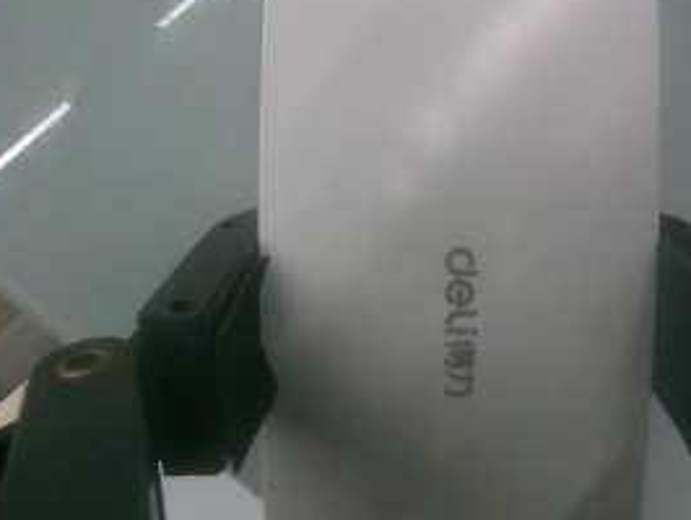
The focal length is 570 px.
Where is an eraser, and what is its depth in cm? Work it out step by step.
Pixel: (458, 159)
Opposite edges: (261, 210), (658, 210)
Span in the image = 658 - 261 = 397 px
Physical span ≈ 6.0 cm
Depth = focal length * physical span / span in the image = 570 * 6.0 / 397 = 8.6 cm
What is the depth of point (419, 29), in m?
0.082
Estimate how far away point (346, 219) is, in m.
0.083
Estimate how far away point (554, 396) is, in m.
0.085
